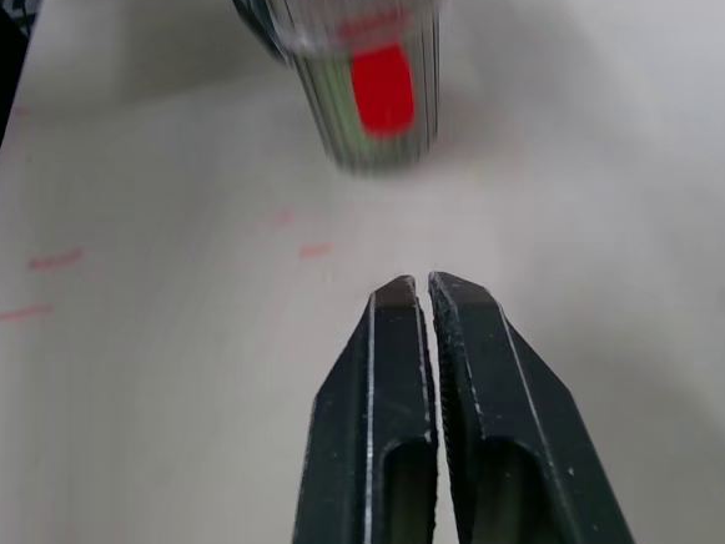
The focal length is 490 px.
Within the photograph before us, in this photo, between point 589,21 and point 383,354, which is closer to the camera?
point 383,354

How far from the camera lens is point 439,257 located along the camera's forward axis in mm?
157

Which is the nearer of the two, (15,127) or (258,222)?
(258,222)

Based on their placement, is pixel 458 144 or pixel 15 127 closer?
pixel 458 144

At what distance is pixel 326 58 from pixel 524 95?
3.42 inches

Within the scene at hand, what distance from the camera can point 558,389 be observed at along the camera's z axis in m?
0.07

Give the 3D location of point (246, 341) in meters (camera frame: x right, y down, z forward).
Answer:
(-0.036, 0.021, 0.153)

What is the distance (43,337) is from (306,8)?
0.14 m

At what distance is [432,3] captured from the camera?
137 mm

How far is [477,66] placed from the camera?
197 mm

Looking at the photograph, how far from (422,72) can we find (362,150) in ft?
0.11

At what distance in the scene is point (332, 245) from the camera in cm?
16.6

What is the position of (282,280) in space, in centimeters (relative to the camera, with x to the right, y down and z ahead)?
(-2.6, 0.3, 16.2)

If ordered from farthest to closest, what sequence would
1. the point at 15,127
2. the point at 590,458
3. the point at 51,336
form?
1. the point at 15,127
2. the point at 51,336
3. the point at 590,458

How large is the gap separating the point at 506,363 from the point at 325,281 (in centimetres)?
9.8

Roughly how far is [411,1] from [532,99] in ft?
0.25

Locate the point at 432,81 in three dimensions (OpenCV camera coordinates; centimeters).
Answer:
(2.3, -6.4, 16.0)

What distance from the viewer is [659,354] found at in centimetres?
13.2

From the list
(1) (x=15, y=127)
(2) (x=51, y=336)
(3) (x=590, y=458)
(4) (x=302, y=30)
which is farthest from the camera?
(1) (x=15, y=127)

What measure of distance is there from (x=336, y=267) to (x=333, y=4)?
0.08 m

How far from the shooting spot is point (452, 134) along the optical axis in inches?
7.17

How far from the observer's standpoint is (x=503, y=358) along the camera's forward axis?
67 millimetres

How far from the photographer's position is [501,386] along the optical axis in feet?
0.21
